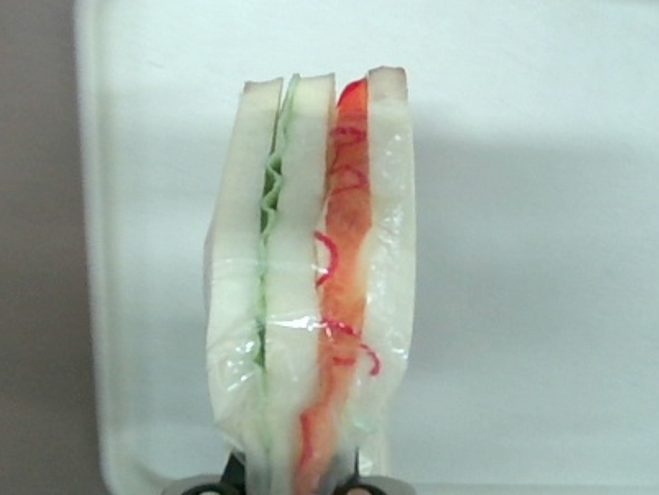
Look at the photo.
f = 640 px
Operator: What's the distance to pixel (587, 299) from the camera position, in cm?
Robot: Depth: 29.9 centimetres.
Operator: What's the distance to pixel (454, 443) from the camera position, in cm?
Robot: Depth: 32.2 centimetres.
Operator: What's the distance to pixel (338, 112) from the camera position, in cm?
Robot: Depth: 14.8 centimetres.
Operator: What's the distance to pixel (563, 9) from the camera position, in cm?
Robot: Depth: 25.6 centimetres.
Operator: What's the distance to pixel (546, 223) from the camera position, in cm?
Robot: Depth: 28.5 centimetres.
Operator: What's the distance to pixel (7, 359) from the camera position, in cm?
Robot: Depth: 29.8 centimetres.
